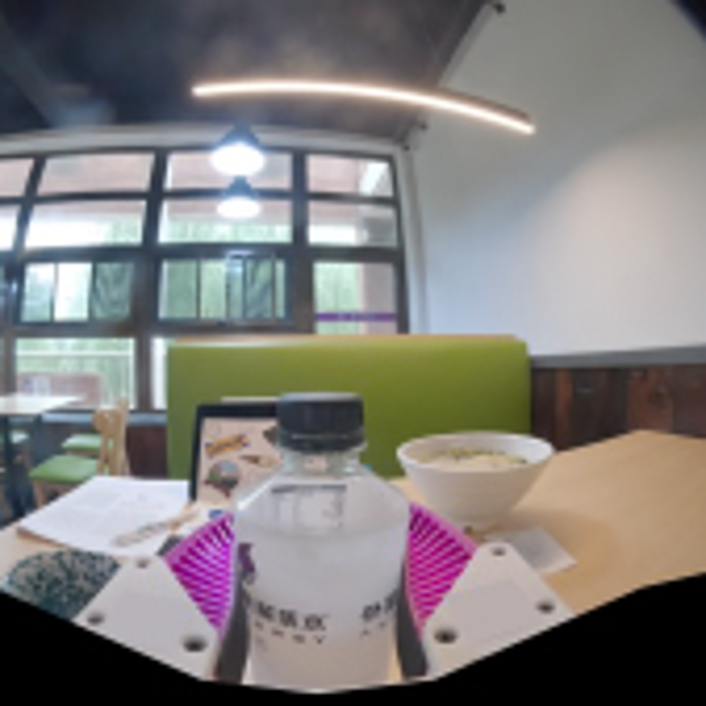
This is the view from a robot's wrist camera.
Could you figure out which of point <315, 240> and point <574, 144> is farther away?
Point <315, 240>.
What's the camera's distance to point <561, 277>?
About 1.58 m.
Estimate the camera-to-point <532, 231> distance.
About 1.75 m.
